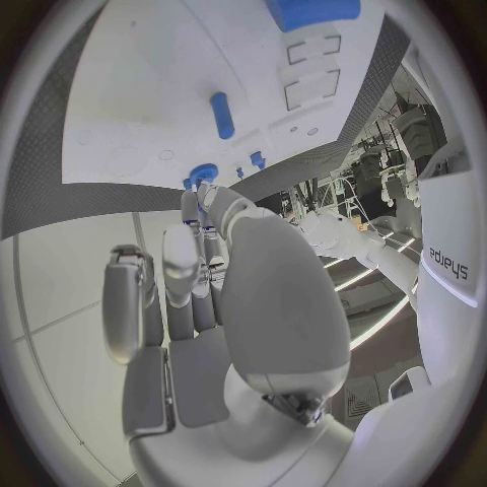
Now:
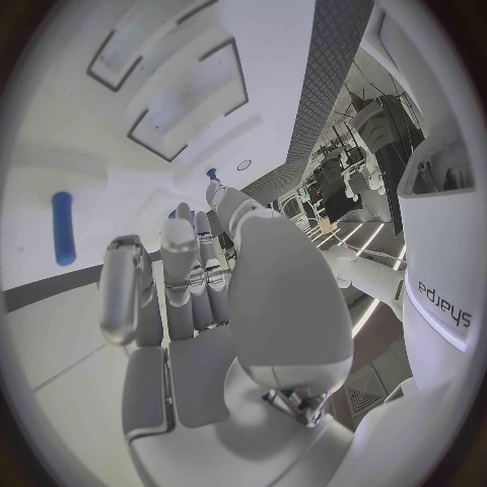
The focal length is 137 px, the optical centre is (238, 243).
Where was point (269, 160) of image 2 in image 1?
[326, 135]
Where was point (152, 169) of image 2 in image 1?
[264, 112]
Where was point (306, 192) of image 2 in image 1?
[341, 184]
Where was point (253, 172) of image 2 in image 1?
[313, 142]
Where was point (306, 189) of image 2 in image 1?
[342, 181]
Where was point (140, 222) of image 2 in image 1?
[228, 153]
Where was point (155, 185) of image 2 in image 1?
[258, 124]
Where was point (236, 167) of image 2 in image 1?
[306, 133]
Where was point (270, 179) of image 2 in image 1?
[321, 153]
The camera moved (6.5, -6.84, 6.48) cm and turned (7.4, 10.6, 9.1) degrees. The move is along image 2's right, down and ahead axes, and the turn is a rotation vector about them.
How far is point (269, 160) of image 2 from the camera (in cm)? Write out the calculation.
Same point in image 1: (326, 135)
Lens distortion: too large to triangulate
Depth: about 22.6 cm
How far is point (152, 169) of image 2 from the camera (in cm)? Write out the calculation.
Same point in image 1: (264, 112)
Lens distortion: too large to triangulate
Depth: about 10.8 cm
